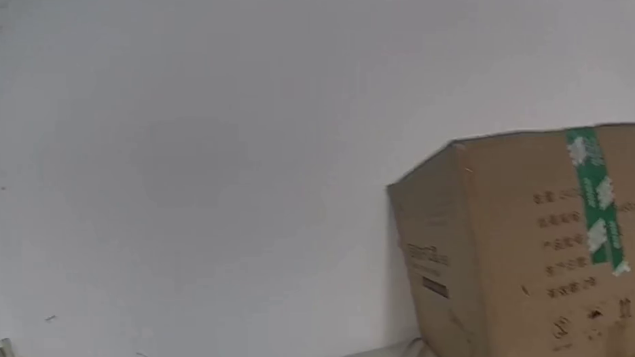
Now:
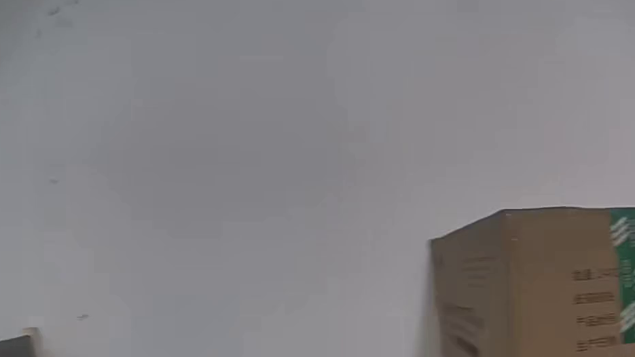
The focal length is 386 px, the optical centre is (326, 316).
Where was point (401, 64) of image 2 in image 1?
[336, 13]
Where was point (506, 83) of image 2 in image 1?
[447, 20]
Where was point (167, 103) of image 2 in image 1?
[102, 86]
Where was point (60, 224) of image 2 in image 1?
[13, 227]
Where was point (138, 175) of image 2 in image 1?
[82, 163]
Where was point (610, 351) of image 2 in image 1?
[581, 273]
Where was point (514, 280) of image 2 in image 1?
[471, 211]
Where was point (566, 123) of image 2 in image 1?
[513, 54]
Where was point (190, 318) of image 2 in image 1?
[155, 298]
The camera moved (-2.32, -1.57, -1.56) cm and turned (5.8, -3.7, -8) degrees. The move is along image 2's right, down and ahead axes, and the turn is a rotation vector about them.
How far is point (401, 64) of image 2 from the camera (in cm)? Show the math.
Match in image 1: (336, 13)
Lens distortion: too large to triangulate
Depth ≈ 111.8 cm
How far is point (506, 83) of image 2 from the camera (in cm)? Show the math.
Match in image 1: (447, 20)
Lens distortion: too large to triangulate
Depth ≈ 109.8 cm
